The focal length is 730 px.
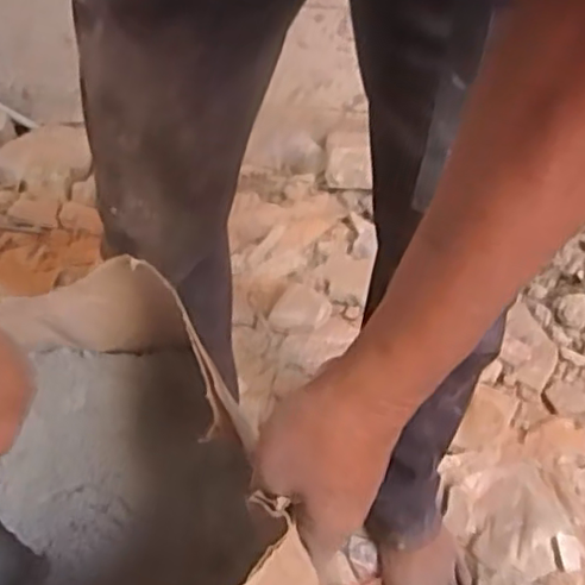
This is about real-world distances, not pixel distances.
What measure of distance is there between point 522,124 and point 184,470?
325 mm

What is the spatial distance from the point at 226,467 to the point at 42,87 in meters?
1.133

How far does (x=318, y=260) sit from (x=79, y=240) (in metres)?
0.411

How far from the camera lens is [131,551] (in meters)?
0.493

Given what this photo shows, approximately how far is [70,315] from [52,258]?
737 mm

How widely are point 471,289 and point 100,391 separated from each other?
0.308 metres

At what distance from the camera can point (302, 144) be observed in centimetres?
141.7

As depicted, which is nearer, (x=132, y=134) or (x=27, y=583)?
(x=27, y=583)

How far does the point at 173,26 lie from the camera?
0.519m

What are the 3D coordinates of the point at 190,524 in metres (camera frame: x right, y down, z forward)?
(-0.075, 0.167, 0.514)

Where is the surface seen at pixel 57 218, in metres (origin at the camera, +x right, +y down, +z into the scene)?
(-0.421, -0.131, 1.263)

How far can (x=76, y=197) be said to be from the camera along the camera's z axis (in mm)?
1272

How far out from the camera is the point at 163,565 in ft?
1.630

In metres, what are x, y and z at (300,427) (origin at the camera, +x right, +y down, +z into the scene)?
(0.002, 0.070, 0.376)

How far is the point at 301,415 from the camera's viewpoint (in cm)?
37.8

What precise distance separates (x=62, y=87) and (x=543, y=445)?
107.1cm

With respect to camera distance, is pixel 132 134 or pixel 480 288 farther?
pixel 132 134

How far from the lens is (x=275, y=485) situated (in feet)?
1.260

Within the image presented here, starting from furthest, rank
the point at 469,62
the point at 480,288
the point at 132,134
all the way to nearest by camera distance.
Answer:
the point at 132,134 > the point at 469,62 > the point at 480,288

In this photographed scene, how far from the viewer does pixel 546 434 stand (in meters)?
1.039

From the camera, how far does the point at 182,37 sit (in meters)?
0.524

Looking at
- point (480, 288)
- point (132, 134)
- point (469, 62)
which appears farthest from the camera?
point (132, 134)

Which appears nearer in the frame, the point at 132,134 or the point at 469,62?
the point at 469,62
